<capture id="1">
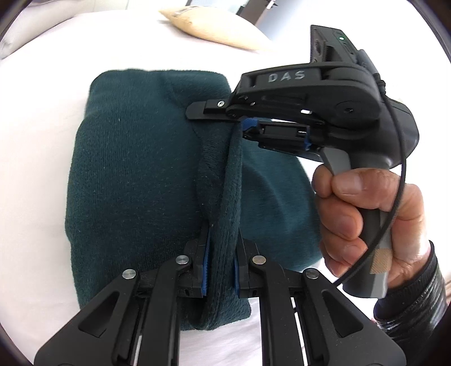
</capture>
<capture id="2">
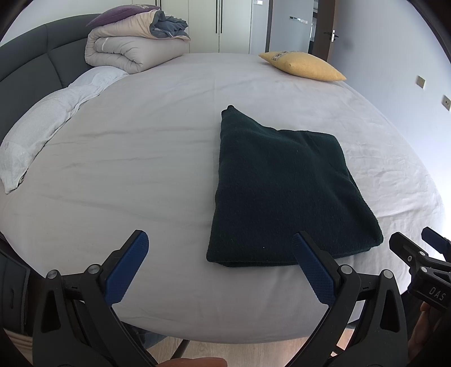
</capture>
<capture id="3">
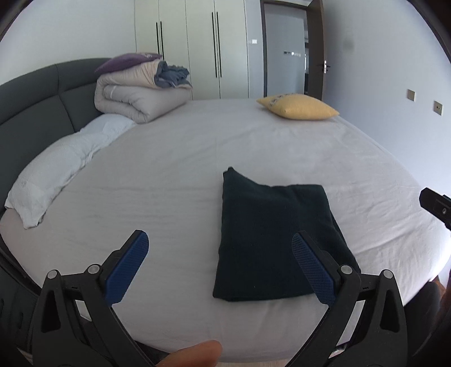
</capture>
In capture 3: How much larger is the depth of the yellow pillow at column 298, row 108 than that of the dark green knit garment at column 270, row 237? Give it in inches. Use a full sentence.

Subtracting the depth of the dark green knit garment at column 270, row 237 from that of the yellow pillow at column 298, row 108 gives 21.3 inches.

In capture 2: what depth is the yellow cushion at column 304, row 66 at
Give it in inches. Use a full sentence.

The picture puts the yellow cushion at column 304, row 66 at a depth of 25.4 inches.

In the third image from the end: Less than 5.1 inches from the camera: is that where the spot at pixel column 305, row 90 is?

yes

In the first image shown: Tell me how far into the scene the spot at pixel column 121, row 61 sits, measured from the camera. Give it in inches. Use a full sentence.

The spot at pixel column 121, row 61 sits 11.4 inches from the camera.

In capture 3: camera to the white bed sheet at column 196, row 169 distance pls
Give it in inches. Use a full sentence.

The z-distance from the camera to the white bed sheet at column 196, row 169 is 21.8 inches.

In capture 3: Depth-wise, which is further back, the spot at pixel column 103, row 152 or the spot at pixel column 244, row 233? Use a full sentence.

Of the spot at pixel column 103, row 152 and the spot at pixel column 244, row 233, the more distant from the viewpoint is the spot at pixel column 103, row 152.

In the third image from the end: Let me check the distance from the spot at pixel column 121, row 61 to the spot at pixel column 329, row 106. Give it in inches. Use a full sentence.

The spot at pixel column 329, row 106 lies at a distance from the spot at pixel column 121, row 61 of about 17.4 inches.

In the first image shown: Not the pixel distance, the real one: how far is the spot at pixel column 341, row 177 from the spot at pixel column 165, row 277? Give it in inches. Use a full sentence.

The real-world distance between the spot at pixel column 341, row 177 and the spot at pixel column 165, row 277 is approximately 4.0 inches.

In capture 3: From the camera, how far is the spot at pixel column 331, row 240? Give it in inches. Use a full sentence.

Relative to the camera, the spot at pixel column 331, row 240 sits at a depth of 10.6 inches.

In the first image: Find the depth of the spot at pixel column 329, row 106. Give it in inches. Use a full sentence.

The spot at pixel column 329, row 106 has a depth from the camera of 2.7 inches.

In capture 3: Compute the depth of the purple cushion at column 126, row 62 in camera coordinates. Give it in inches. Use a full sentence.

Along the camera's viewing axis, the purple cushion at column 126, row 62 is 33.7 inches out.

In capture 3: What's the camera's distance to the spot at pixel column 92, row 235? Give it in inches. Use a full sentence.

The spot at pixel column 92, row 235 sits 13.8 inches from the camera.

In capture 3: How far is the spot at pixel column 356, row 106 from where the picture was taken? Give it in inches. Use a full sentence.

From the lens, the spot at pixel column 356, row 106 is about 63.0 inches away.

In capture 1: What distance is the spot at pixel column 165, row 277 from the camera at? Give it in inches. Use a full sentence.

The spot at pixel column 165, row 277 is at a depth of 2.5 inches.

